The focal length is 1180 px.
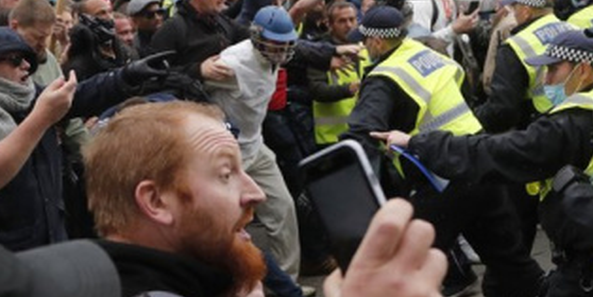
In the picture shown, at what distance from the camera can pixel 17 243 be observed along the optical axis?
17.3 ft

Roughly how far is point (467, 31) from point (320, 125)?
5.66 ft

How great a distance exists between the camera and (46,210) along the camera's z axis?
5376mm

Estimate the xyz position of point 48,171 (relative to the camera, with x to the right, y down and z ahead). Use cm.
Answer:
(-111, 10, 544)

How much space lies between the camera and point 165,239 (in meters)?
2.65

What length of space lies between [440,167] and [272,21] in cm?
189

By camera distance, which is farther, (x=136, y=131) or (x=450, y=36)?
(x=450, y=36)

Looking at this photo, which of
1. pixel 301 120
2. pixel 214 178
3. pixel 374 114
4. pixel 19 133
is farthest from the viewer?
pixel 301 120

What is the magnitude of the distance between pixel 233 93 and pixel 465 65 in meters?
3.31

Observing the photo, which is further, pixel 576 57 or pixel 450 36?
pixel 450 36

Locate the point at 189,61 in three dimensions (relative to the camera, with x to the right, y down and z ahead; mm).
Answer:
(-753, -617, 8540)

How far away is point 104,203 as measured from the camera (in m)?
2.70

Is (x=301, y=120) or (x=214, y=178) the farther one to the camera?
(x=301, y=120)

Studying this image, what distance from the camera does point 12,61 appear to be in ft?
17.6

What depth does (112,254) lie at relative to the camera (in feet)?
8.19

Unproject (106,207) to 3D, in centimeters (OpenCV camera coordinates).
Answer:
(-42, 13, 270)

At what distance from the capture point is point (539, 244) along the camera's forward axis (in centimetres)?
921

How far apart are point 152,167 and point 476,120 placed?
467cm

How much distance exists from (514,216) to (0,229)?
10.4 feet

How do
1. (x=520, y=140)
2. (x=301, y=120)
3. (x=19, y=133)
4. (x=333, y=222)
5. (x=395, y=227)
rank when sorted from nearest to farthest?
1. (x=395, y=227)
2. (x=333, y=222)
3. (x=19, y=133)
4. (x=520, y=140)
5. (x=301, y=120)

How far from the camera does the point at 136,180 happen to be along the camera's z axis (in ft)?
8.74

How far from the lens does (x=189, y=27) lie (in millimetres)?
8701

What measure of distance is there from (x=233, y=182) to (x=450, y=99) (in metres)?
4.44
